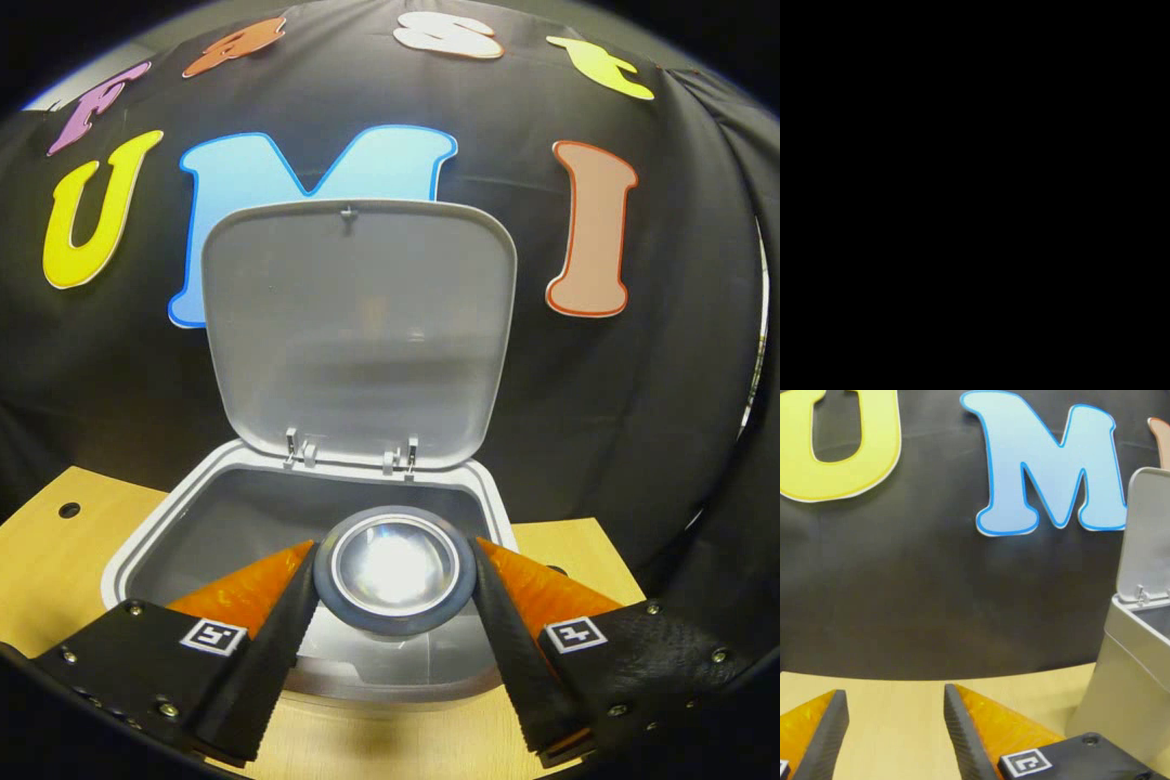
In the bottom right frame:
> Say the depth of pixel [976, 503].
49.7 centimeters
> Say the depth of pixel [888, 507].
47.3 centimeters
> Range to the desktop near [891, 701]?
53.6 centimeters
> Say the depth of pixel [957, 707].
12.6 centimeters
